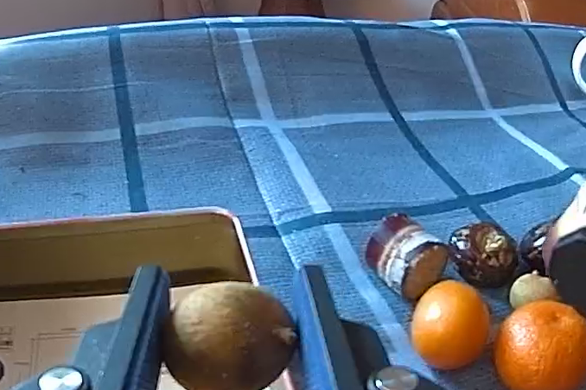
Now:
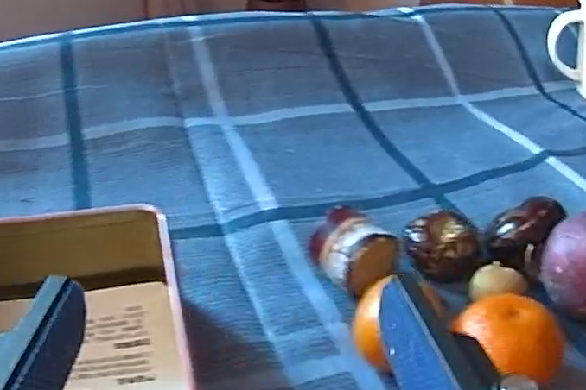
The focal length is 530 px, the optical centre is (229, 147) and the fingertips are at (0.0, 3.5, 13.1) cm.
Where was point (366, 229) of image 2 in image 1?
[421, 237]
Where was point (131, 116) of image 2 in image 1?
[181, 114]
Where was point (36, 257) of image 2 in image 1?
[104, 255]
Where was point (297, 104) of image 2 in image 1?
[341, 111]
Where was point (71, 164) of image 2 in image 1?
[123, 159]
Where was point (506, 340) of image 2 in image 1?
[549, 343]
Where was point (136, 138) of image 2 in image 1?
[186, 137]
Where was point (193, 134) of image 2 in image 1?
[243, 135]
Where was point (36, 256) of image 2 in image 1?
[104, 254]
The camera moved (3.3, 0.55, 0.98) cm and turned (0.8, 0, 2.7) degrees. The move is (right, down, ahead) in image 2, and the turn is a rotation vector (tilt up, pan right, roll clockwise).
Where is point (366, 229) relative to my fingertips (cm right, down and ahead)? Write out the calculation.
In image 1: (421, 237)
Lens distortion: too large to triangulate
Depth by eye ≈ 22.8 cm
Right of the camera ≈ 6.1 cm
Down from the camera ≈ 3.7 cm
From the fingertips = (right, down, depth) − fingertips = (6.1, 3.7, 22.8) − (0.0, 3.5, 13.1) = (6.1, 0.2, 9.7) cm
Between the fingers? no
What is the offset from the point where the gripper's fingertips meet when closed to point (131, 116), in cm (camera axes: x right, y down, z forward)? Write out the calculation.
In image 1: (181, 114)
Lens distortion: small
Corrected for the turn = (181, 114) rotated by (-0.8, 0, -2.7) degrees = (180, 124)
Parallax in x = 180 − 131 = 49 px
Pixels from centre = 180 − 229 = -49 px
Depth = (focal length × move right − pixels from centre × move ahead) ÷ parallax = (530 × 3.3 − (-49) × 0.98) ÷ 49 = (1749 − (-48.02)) ÷ 49 = 1797.02 ÷ 49 = 36.7 cm
Right of the camera = (x − centre x) × depth ÷ focal length = (131 − 229) × 36.7 ÷ 530 = -6.8 cm
Down from the camera = (y − centre y) × depth ÷ focal length = (116 − 147) × 36.7 ÷ 530 = -2.1 cm
From the fingertips = (right, down, depth) − fingertips = (-6.8, -2.1, 36.7) − (0.0, 3.5, 13.1) = (-6.8, -5.6, 23.6) cm
Between the fingers? no
